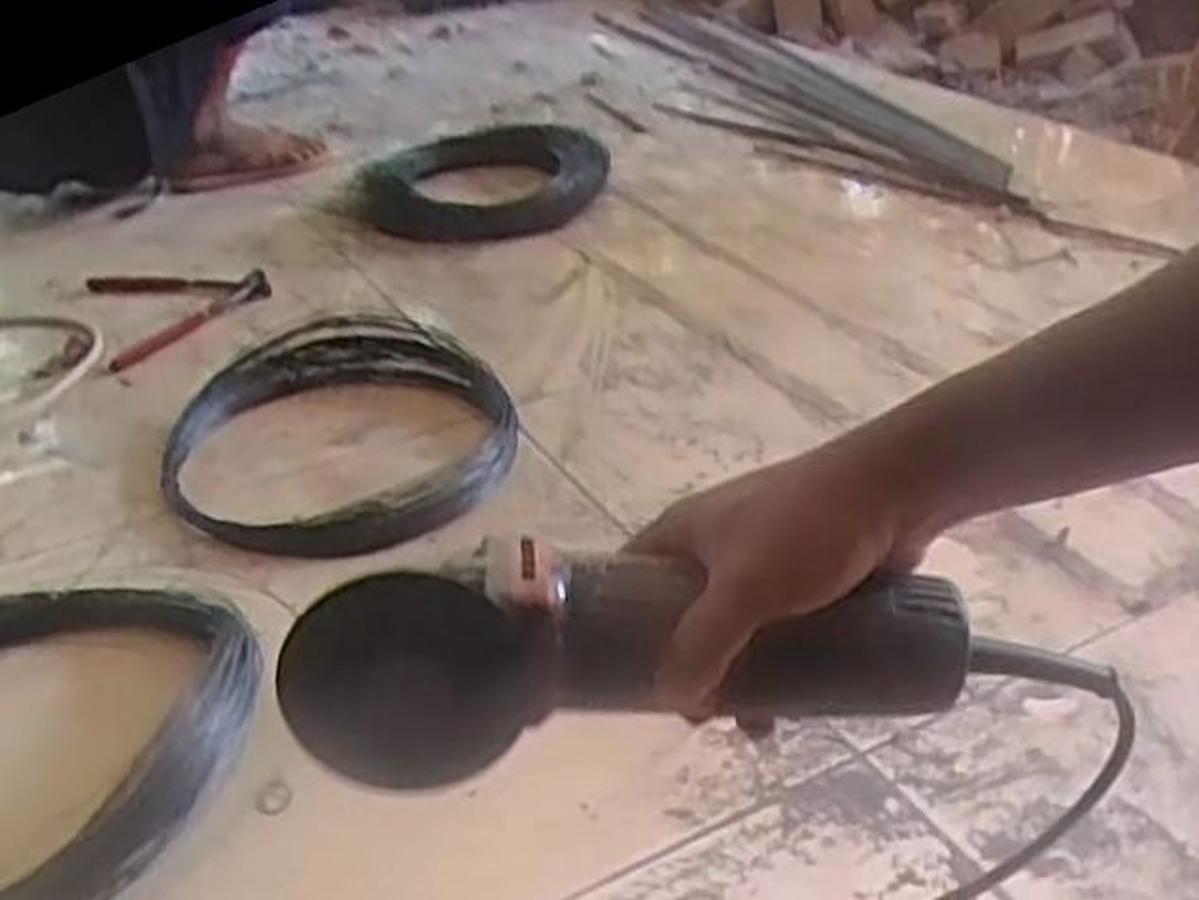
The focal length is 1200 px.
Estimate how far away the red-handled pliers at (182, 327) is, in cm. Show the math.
Edges: (86, 282), (271, 293)
Actual span across the line of sight ≈ 17.8 cm
Apparent span = √((271 - 86)² + (293 - 282)²) = 185 px
Depth = focal length · actual span / apparent span = 1200 · 17.8 / 185 = 115.5 cm
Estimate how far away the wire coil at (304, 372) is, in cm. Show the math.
Edges: (164, 446), (517, 443)
Actual span across the line of sight ≈ 26.8 cm
Apparent span = √((517 - 164)² + (446 - 443)²) = 353 px
Depth = focal length · actual span / apparent span = 1200 · 26.8 / 353 = 91.1 cm
